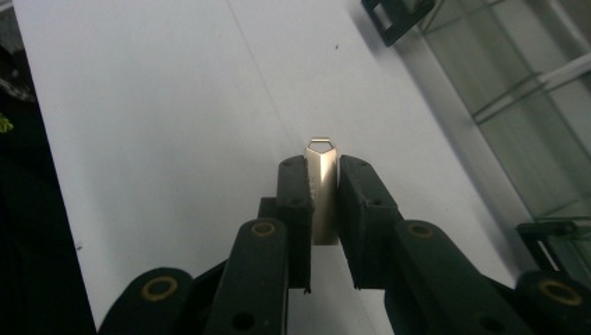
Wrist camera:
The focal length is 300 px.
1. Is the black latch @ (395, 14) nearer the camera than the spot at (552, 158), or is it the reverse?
spot at (552, 158)
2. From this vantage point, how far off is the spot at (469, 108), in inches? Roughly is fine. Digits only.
5
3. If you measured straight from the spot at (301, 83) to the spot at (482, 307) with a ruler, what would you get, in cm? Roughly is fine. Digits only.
12
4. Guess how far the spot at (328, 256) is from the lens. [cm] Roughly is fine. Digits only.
13
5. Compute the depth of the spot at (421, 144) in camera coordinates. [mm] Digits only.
134
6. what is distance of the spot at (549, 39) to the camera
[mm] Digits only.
138
